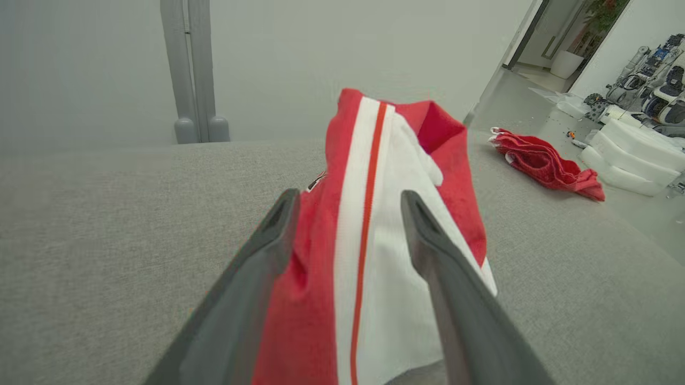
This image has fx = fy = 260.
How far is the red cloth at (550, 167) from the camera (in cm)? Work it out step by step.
Real size ≈ 21.4 cm
Opposite edges: (493, 133), (604, 199)
Apparent size = √((604 - 493)² + (199 - 133)²) = 129 px
Distance = focal length · real size / apparent size = 260 · 21.4 / 129 = 43.1 cm
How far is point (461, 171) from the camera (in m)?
0.172
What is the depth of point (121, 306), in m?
0.147
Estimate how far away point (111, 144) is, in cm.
51.0
